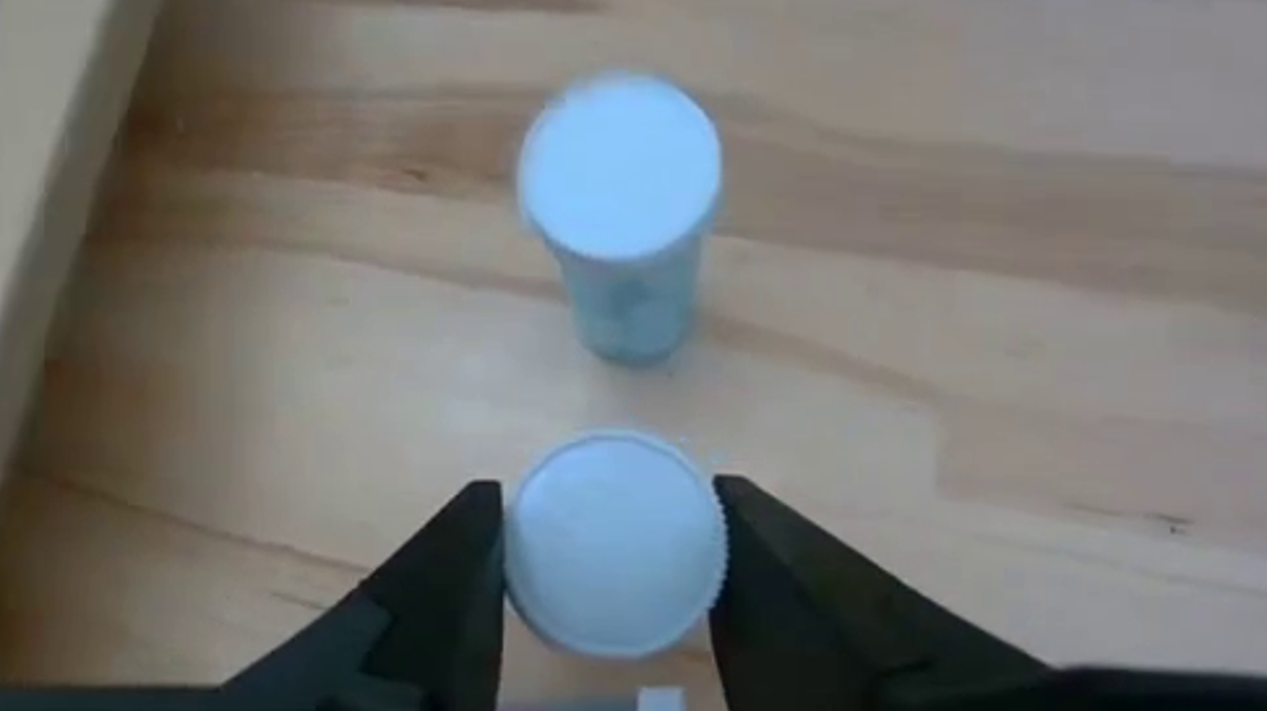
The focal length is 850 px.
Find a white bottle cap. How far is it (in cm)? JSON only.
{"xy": [616, 540], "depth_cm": 9.6}
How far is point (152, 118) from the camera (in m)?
0.201
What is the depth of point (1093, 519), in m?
0.145
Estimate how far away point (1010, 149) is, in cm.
16.3
